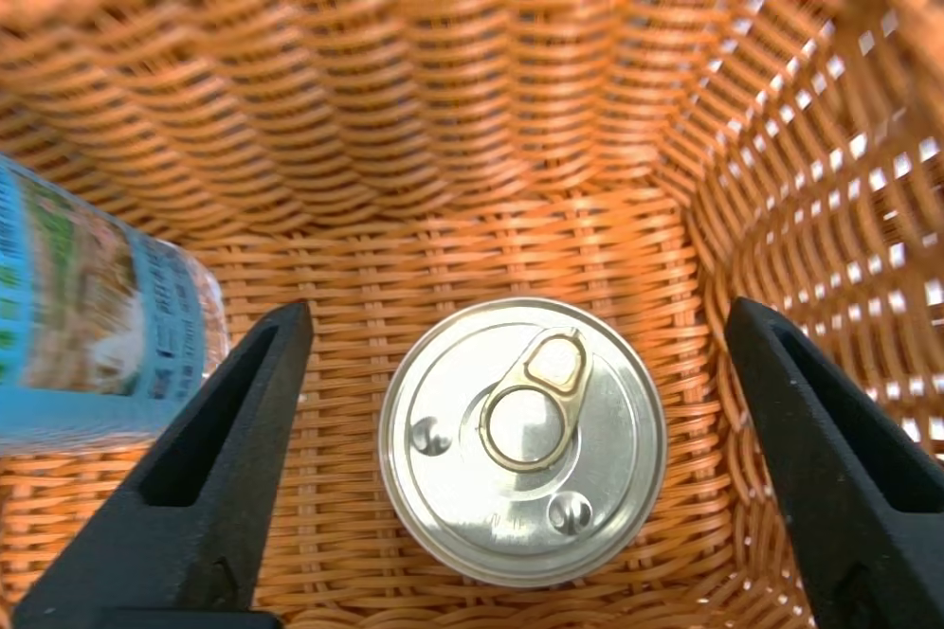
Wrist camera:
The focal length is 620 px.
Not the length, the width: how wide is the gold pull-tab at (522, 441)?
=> Probably around 2.0 cm.
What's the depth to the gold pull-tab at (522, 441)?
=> Estimated at 14.5 cm.
